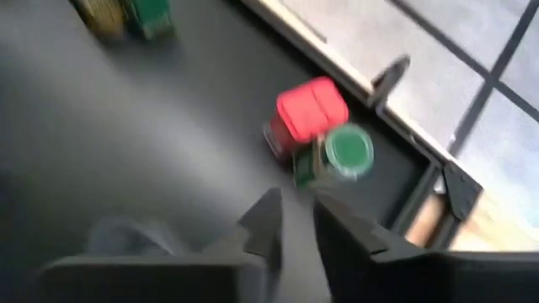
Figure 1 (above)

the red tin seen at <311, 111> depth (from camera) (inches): 10.5
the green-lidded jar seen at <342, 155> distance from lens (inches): 9.4
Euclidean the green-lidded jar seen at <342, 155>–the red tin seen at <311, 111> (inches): 2.2
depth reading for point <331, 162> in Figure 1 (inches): 9.2
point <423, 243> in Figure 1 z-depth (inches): 13.4
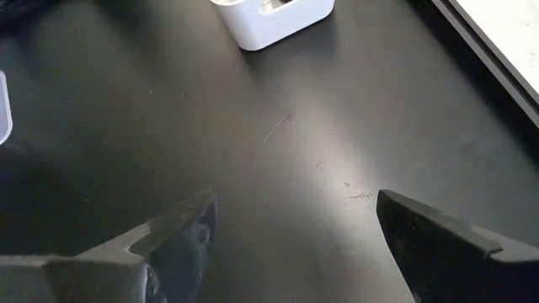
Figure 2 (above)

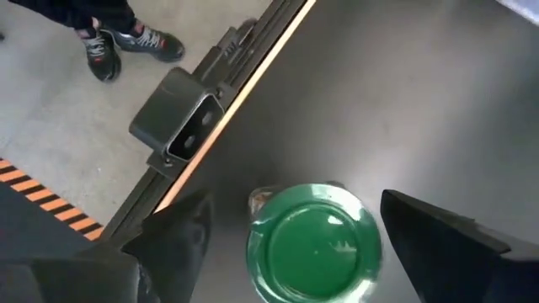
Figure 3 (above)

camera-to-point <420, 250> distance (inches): 3.3
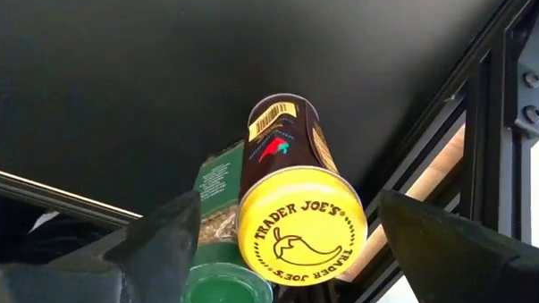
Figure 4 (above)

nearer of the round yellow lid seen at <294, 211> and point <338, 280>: round yellow lid seen at <294, 211>
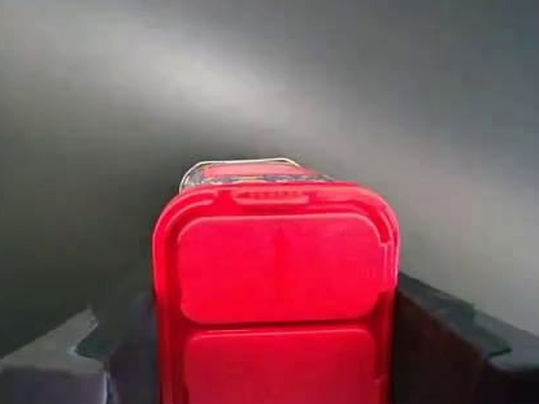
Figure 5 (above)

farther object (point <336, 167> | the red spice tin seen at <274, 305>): point <336, 167>
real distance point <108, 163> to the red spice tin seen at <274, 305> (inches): 4.9
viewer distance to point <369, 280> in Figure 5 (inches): 3.3
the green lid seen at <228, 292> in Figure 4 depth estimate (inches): 4.9
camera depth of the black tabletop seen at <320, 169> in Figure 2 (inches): 10.6
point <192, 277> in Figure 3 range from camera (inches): 3.5
